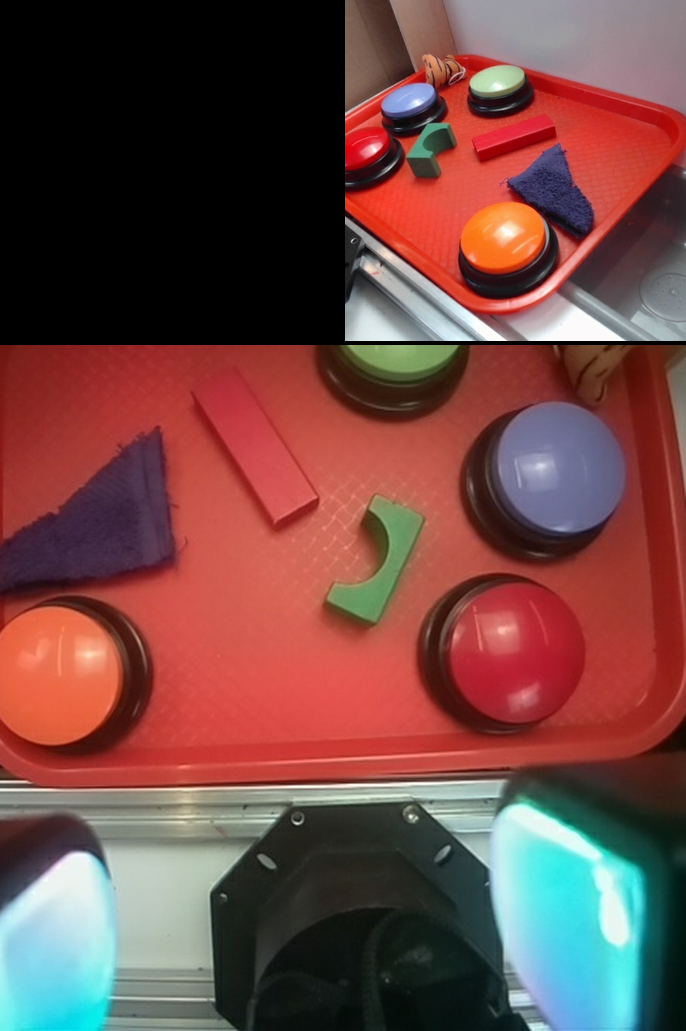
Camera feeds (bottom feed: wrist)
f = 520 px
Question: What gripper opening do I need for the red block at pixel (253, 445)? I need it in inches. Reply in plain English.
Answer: Edge to edge, the red block at pixel (253, 445) spans 1.2 inches.

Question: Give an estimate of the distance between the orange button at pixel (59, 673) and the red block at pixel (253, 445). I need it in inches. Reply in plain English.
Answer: The actual distance between the orange button at pixel (59, 673) and the red block at pixel (253, 445) is close to 6.2 inches.

